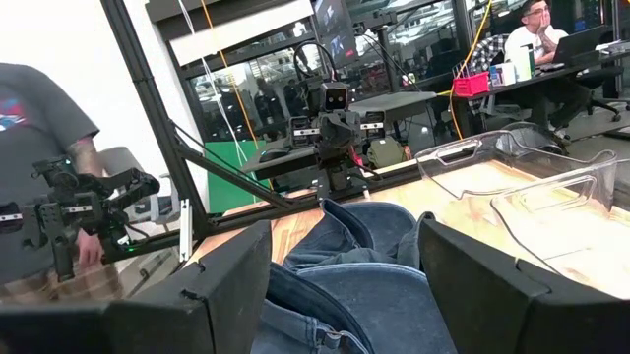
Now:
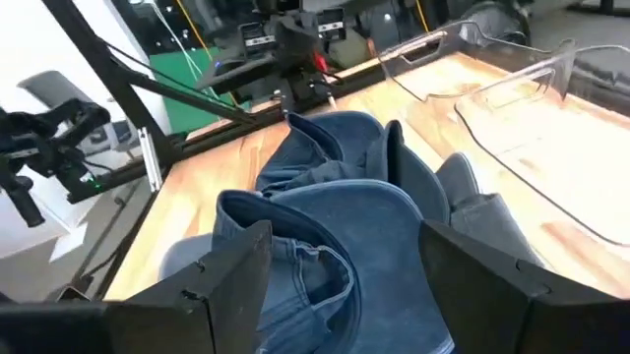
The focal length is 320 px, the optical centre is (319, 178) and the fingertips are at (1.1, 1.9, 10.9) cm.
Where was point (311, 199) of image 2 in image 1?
[338, 279]
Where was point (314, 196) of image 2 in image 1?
[341, 275]
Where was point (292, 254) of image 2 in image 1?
[312, 335]
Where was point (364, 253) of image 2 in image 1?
[390, 346]
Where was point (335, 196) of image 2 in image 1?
[362, 278]
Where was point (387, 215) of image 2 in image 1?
[417, 307]
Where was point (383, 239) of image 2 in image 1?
[412, 333]
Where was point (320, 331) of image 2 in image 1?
out of view
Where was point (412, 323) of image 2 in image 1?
out of view
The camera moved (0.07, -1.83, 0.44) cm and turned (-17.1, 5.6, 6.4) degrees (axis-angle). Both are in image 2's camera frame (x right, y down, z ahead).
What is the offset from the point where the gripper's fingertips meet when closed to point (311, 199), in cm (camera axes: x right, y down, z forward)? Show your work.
Same point in image 1: (338, 279)
Lens distortion: small
Corrected for the turn = (338, 279) rotated by (17.1, -5.6, -6.4) degrees = (312, 179)
Parallax in y = 179 - 199 = -20 px
Pixels from centre = 179 - 178 = 1 px
Depth = (focal length · move down - pixels from centre · move ahead) / parallax = (320 · (-1.83) - 1 · 0.44) / (-20) = (-585.6 - 0.44) / (-20) = -586.04 / (-20) = 29.3 cm
Right of the camera = (x - centre x) · depth / focal length = (311 - 319) · 29.3 / 320 = -0.7 cm
Down from the camera = (y - centre y) · depth / focal length = (199 - 178) · 29.3 / 320 = 1.9 cm
From the fingertips = (right, down, depth) - fingertips = (-0.7, 1.9, 29.3) - (1.1, 1.9, 10.9) = (-1.8, 0.0, 18.4) cm
Between the fingers? no
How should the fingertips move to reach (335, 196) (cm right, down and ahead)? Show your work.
Same point in image 1: (362, 278)
Lens distortion: small
Corrected for the turn = (362, 278) rotated by (17.1, -5.6, -6.4) degrees = (334, 176)
Parallax in y = 176 - 196 = -20 px
Pixels from centre = 176 - 178 = -2 px
Depth = (focal length · move down - pixels from centre · move ahead) / parallax = (320 · (-1.83) - (-2) · 0.44) / (-20) = (-585.6 - (-0.88)) / (-20) = -584.72 / (-20) = 29.2 cm
Right of the camera = (x - centre x) · depth / focal length = (335 - 319) · 29.2 / 320 = 1.5 cm
Down from the camera = (y - centre y) · depth / focal length = (196 - 178) · 29.2 / 320 = 1.6 cm
From the fingertips = (right, down, depth) - fingertips = (1.5, 1.6, 29.2) - (1.1, 1.9, 10.9) = (0.4, -0.3, 18.3) cm
Between the fingers? no
